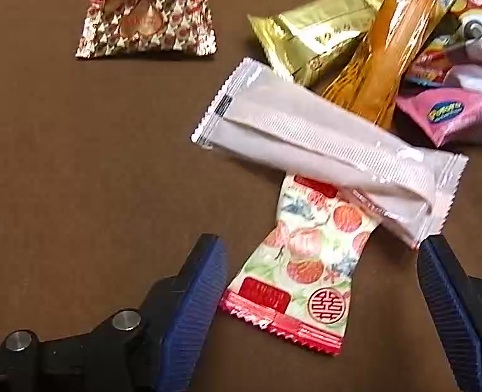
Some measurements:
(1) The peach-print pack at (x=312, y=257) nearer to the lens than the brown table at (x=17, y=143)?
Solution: Yes.
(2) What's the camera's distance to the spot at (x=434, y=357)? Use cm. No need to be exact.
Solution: 13 centimeters, roughly.
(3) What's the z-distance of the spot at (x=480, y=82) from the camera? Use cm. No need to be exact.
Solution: Roughly 16 centimeters.
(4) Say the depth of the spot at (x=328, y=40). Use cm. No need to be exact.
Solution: Its depth is about 17 centimeters.
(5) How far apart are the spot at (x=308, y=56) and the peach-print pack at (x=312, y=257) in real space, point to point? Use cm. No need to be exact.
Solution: approx 9 centimeters
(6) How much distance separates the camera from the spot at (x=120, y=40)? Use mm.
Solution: 177 millimeters, roughly.
